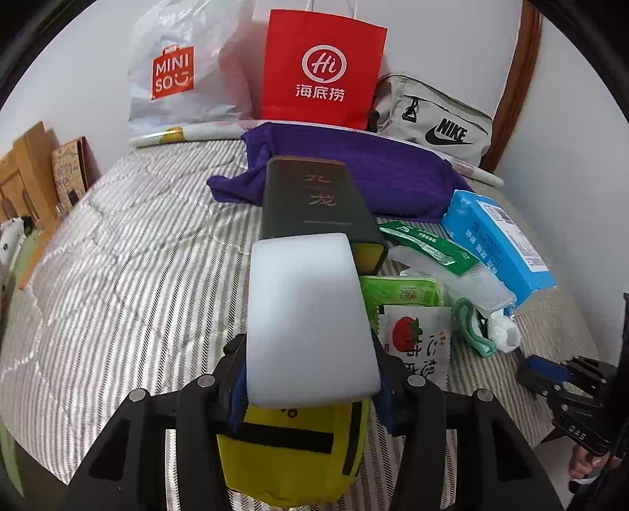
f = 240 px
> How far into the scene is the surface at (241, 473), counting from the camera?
about 7.8 cm
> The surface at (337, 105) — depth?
about 40.4 cm
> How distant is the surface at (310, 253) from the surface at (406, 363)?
about 9.4 cm
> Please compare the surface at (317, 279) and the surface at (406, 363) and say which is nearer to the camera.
the surface at (317, 279)
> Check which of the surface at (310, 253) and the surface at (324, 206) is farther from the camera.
the surface at (324, 206)
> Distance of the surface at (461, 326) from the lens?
about 14.5 cm
